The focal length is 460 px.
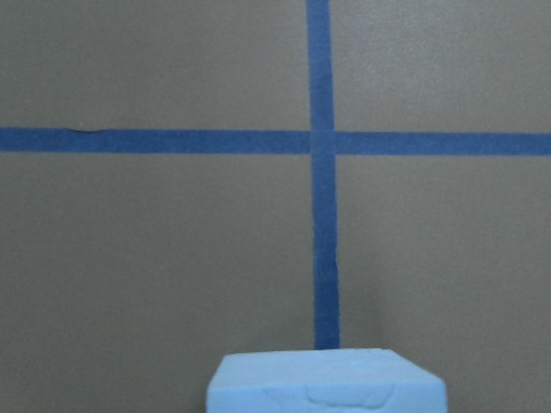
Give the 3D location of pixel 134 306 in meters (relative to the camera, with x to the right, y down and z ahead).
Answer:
(-0.053, 0.037, 0.175)

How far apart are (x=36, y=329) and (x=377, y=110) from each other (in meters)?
0.157

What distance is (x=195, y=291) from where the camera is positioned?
177 mm

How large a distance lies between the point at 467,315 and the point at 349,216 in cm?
5.9

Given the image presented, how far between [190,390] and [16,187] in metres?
0.103

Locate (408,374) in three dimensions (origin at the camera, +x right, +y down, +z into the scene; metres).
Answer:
(0.036, 0.045, 0.125)

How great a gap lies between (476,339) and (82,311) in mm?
150

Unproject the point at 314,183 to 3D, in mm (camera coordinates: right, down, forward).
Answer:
(15, -9, 185)

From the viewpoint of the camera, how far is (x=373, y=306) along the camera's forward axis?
0.178 metres

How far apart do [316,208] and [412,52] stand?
3.12 inches

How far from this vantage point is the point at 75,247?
0.178 metres

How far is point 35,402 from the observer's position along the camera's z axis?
0.554 ft

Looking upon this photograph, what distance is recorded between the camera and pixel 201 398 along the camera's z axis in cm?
17.1

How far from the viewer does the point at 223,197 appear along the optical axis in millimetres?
183

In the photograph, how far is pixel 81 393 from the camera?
0.170 metres

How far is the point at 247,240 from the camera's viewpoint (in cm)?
18.0

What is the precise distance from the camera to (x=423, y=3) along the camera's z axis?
198 mm
